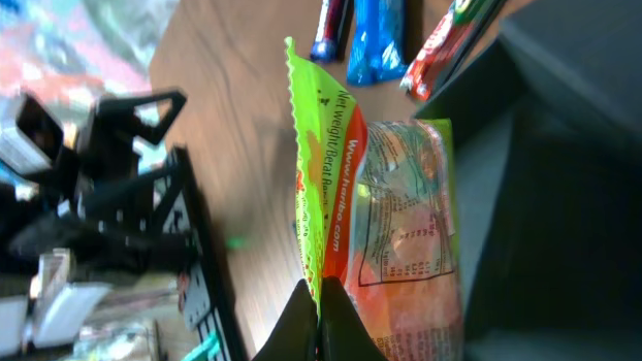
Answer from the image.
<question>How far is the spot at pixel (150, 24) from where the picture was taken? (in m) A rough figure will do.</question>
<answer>1.01</answer>
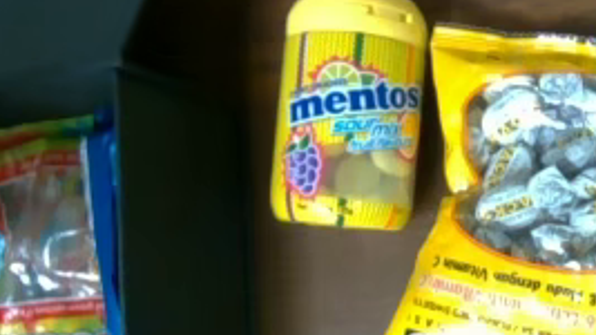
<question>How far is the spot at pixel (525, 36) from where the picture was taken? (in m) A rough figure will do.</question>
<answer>0.28</answer>
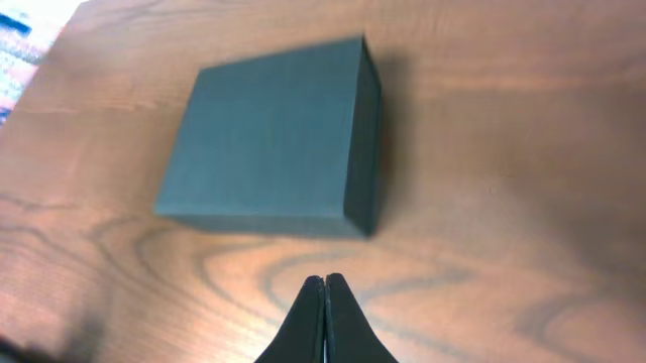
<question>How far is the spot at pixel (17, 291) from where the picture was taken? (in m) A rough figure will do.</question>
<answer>0.49</answer>
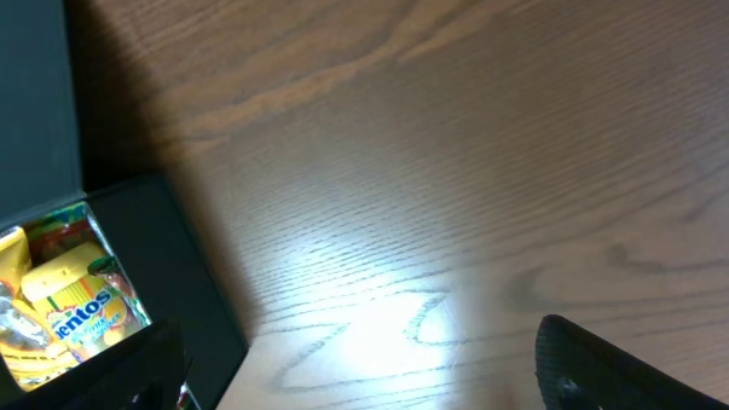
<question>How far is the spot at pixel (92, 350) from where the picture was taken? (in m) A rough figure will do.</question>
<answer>0.28</answer>
